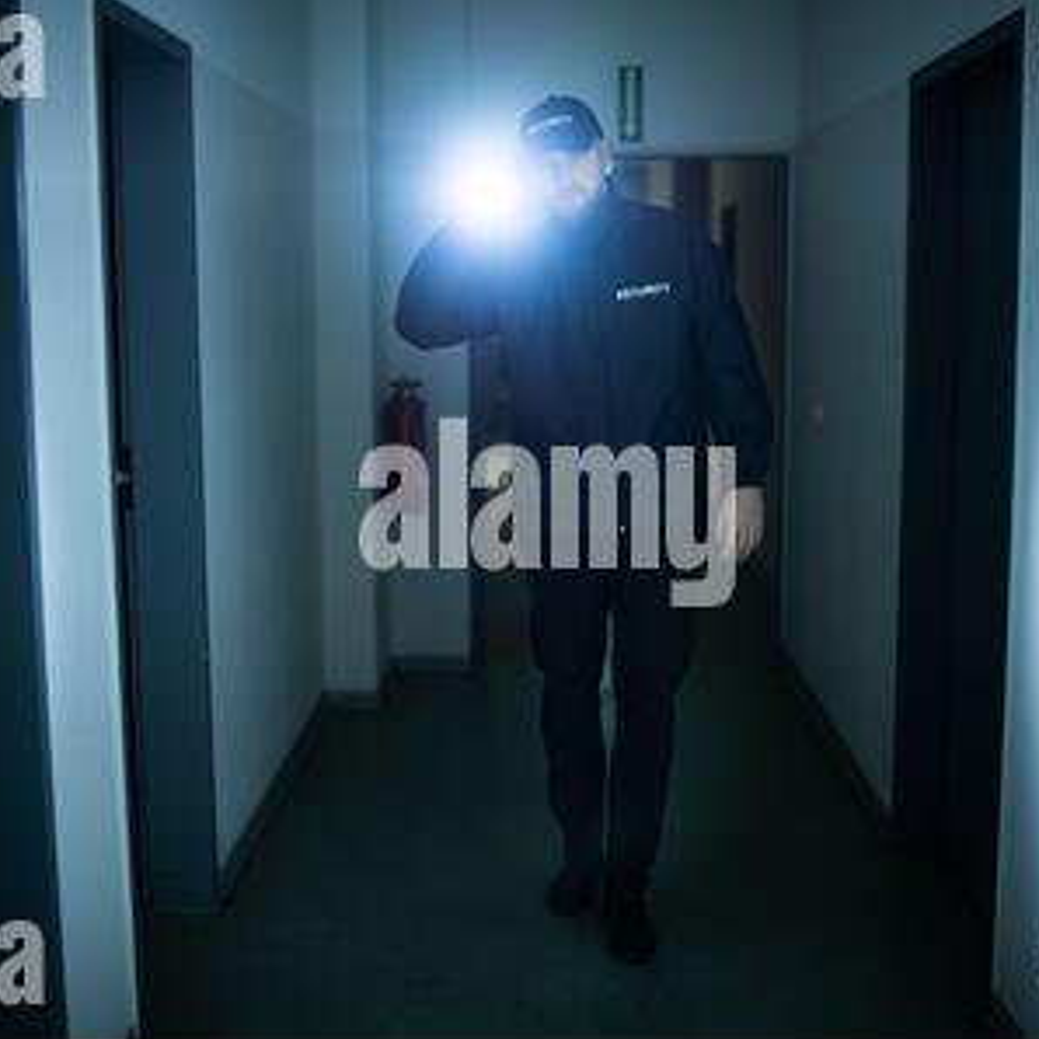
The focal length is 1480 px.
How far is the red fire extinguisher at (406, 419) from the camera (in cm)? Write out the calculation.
Endpoints: (405, 377), (403, 445)
True size ≈ 21.8 cm
Size in the image = sqrt((405 - 403)^2 + (445 - 377)^2) = 68 px
Depth = focal length * true size / size in the image = 1480 * 21.8 / 68 = 474.5 cm
